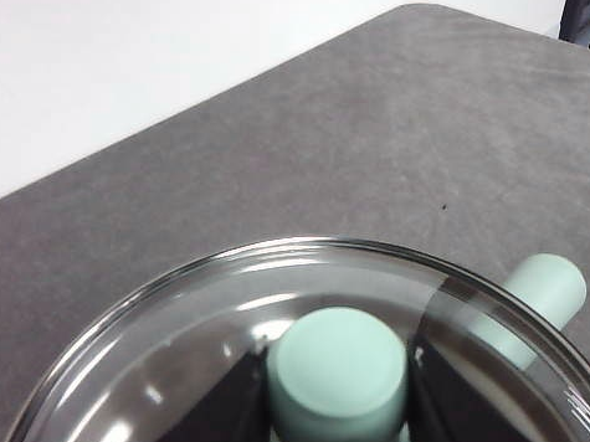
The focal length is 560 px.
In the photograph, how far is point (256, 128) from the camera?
55.9 cm

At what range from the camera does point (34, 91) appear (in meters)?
0.476

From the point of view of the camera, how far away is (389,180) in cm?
49.0

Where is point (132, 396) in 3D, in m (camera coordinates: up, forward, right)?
(-0.052, 0.171, -0.048)

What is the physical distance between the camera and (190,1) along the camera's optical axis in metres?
0.542

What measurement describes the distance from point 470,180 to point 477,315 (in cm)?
32.6

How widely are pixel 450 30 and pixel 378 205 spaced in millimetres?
359

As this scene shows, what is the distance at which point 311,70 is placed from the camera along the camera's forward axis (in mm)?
645

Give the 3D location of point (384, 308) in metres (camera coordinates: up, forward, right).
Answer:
(-0.030, 0.189, 0.030)

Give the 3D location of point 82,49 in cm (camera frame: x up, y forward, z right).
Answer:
(14.4, 48.9, -17.6)

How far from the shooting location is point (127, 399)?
170mm

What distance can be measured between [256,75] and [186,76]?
95 millimetres

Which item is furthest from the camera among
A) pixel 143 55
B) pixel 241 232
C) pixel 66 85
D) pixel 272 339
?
pixel 143 55

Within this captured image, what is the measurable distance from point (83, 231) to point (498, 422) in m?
0.423

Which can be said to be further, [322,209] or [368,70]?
[368,70]

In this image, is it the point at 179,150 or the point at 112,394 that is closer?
the point at 112,394

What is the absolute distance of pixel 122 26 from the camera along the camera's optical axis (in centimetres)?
50.5

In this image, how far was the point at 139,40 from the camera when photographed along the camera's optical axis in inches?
20.58

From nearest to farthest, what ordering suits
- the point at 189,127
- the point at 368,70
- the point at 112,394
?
the point at 112,394 < the point at 189,127 < the point at 368,70

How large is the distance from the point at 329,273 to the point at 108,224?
1.024ft

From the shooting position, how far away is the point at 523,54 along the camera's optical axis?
65.7cm

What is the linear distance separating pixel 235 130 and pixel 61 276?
0.707 feet

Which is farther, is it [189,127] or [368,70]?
[368,70]
